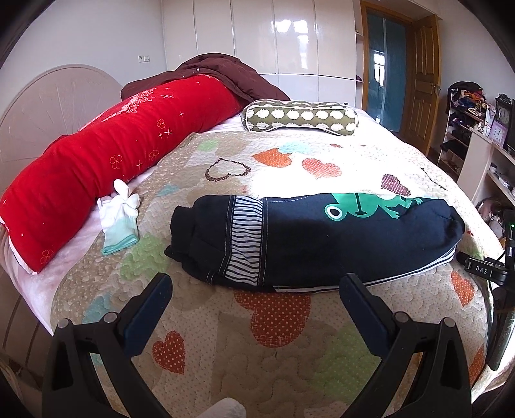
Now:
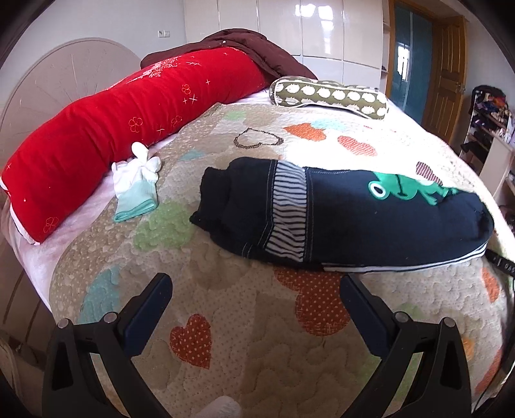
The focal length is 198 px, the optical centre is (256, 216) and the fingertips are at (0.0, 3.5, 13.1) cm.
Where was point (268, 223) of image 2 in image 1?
[226, 254]
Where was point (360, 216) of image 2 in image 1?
[314, 239]
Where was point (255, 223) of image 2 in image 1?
[216, 254]
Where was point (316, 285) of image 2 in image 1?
[270, 305]
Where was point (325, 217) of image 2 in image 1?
[279, 244]
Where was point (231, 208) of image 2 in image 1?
[196, 242]
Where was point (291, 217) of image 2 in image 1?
[248, 247]
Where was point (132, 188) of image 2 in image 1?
[116, 224]
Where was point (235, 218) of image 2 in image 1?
[199, 251]
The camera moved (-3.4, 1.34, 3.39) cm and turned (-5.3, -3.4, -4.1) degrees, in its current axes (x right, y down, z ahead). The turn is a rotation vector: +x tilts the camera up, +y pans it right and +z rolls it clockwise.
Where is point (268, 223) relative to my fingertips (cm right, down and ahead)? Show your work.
In image 1: (226, 254)
Lens distortion: small
Corrected for the turn = (226, 254) rotated by (5.3, 3.4, 4.1) degrees = (236, 233)
Disparity in x = 236 - 268 = -32 px
Pixels from centre = 236 - 256 = -20 px
Depth = (focal length * move right - pixels from centre * move ahead) / disparity = (198 * (-3.4) - (-20) * 3.39) / (-32) = (-673.2 - (-67.8)) / (-32) = -605.4 / (-32) = 18.9 cm
Right of the camera = (x - centre x) * depth / focal length = (268 - 256) * 18.9 / 198 = 1.1 cm
Down from the camera = (y - centre y) * depth / focal length = (223 - 216) * 18.9 / 198 = 0.7 cm
From the fingertips = (right, down, depth) - fingertips = (1.1, 0.7, 18.9) - (0.0, 3.5, 13.1) = (1.1, -2.8, 5.8) cm
Is that point where the fingertips would close? no
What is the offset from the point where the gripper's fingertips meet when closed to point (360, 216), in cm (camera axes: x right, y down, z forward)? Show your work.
In image 1: (314, 239)
Lens distortion: too large to triangulate
Depth by eye: about 19.8 cm
Right of the camera: about 11.6 cm
Down from the camera: about 0.0 cm
From the fingertips = (right, down, depth) - fingertips = (11.6, 0.0, 19.8) - (0.0, 3.5, 13.1) = (11.6, -3.5, 6.7) cm
Is that point where the fingertips would close? no
